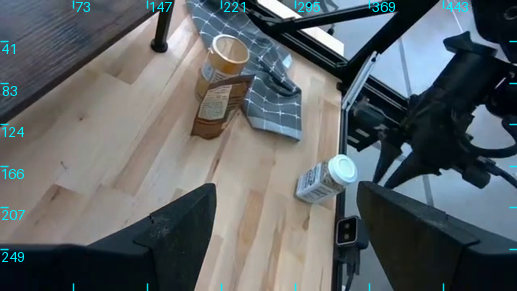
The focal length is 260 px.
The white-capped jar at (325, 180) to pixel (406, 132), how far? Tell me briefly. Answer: Somewhere around 126 millimeters.
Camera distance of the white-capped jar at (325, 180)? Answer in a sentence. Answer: It's about 391 millimeters away.
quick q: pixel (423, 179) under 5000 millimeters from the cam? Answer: yes
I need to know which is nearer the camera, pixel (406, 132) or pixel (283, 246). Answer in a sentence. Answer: That's pixel (406, 132).
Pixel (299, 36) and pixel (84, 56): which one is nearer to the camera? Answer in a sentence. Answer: It looks like pixel (84, 56) is nearer.
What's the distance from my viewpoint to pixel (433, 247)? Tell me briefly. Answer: About 65 millimeters from the camera.
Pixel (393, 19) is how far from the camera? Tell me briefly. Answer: Maybe 578 millimeters.
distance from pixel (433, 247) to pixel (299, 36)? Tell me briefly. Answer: roughly 709 millimeters
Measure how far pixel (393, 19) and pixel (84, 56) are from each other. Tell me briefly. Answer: Roughly 602 millimeters.
